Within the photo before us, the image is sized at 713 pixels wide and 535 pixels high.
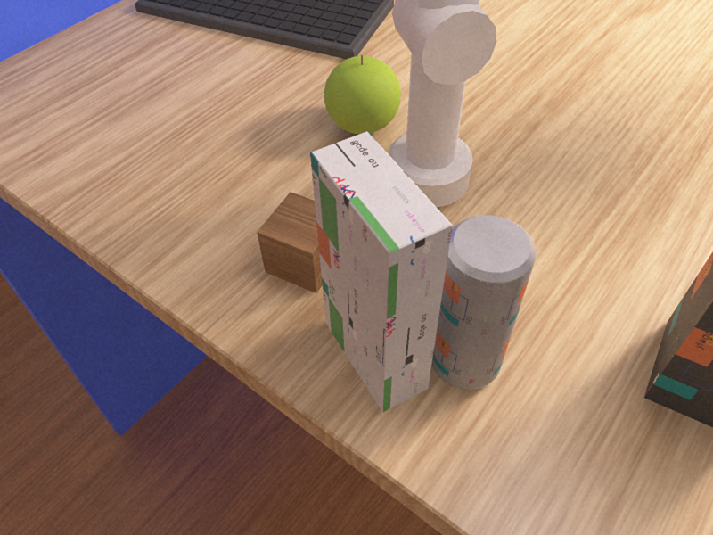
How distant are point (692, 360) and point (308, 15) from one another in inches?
22.85

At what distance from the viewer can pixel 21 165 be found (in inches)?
24.53

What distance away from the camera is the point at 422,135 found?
53.4cm

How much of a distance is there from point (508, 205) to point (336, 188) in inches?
10.90

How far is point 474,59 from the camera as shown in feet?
1.538

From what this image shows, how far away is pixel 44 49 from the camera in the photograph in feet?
2.476

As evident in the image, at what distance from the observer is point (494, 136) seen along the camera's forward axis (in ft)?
2.100

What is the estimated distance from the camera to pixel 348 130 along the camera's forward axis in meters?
0.627

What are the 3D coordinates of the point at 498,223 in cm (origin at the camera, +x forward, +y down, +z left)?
(38.2, -2.7, -8.6)

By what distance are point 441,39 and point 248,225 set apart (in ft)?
0.767

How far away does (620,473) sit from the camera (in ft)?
1.376

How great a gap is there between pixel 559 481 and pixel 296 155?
0.381 metres

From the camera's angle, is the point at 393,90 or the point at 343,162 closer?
the point at 343,162

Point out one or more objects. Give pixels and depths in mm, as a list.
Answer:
- block (292,242): 486 mm
- can (480,299): 372 mm
- box (379,266): 334 mm

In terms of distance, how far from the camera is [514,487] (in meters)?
0.414

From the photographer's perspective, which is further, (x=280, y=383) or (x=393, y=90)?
(x=393, y=90)

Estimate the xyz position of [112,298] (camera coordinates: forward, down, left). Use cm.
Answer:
(108.2, 5.3, 41.9)

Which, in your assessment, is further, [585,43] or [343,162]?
[585,43]
